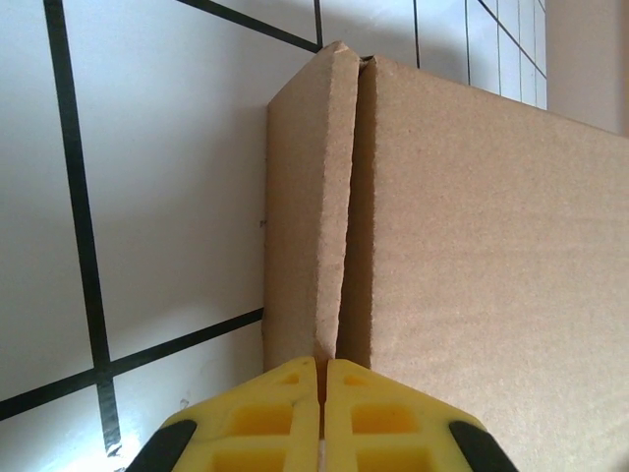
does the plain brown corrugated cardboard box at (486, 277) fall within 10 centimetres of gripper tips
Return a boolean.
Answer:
true
